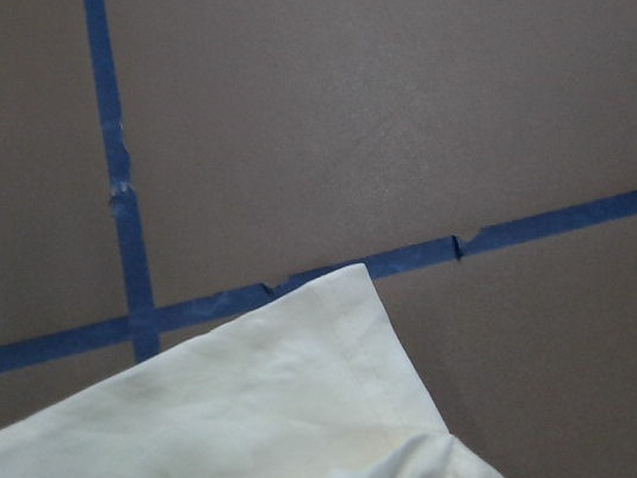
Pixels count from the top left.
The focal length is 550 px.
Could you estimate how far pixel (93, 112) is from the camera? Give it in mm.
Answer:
245 millimeters.
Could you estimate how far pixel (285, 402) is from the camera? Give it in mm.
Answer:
185 millimeters.
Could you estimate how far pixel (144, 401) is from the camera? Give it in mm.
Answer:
184 millimeters.
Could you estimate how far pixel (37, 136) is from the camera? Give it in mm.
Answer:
240 millimeters.
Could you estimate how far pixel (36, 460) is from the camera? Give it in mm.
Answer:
175 millimeters.
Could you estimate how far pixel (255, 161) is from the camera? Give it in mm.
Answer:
236 millimeters.
